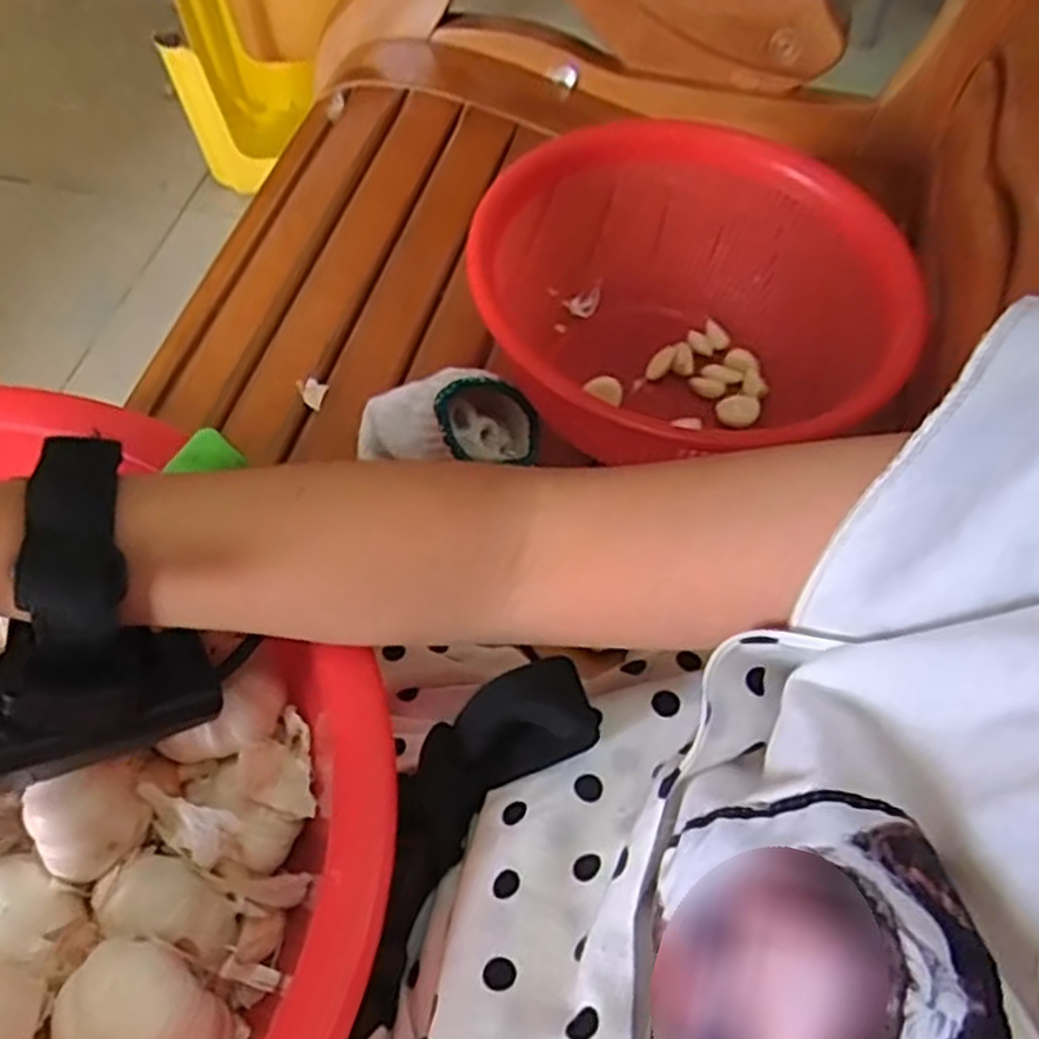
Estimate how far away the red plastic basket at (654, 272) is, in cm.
55.3
